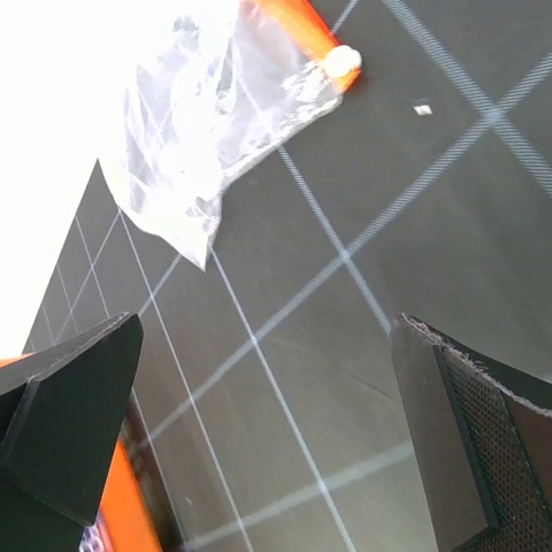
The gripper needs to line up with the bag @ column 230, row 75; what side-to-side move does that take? Left: 0.029 m.
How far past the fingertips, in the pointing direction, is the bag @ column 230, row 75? 0.243 m.
